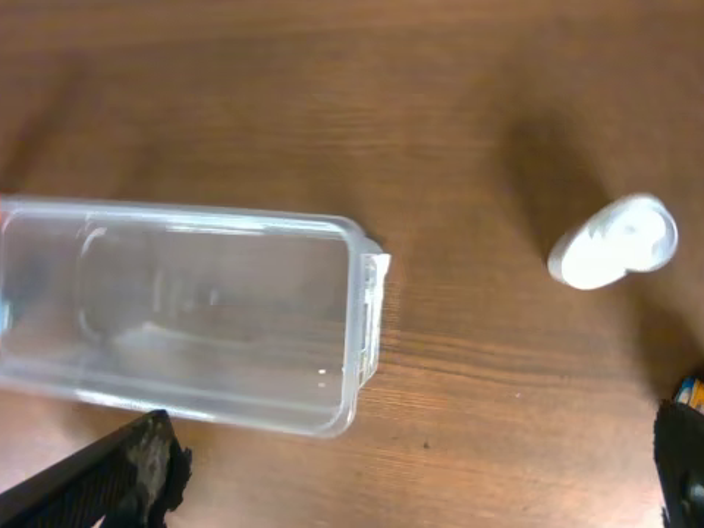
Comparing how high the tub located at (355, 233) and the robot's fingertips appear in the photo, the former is higher.
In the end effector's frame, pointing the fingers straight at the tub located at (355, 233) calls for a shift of 2.5 centimetres to the left and 3.1 centimetres down.
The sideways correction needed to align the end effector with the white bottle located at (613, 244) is 10.5 centimetres to the right.
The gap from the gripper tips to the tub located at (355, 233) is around 19.6 centimetres.
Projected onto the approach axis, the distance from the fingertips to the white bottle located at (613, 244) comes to 14.2 centimetres.
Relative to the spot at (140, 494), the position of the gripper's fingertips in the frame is higher.
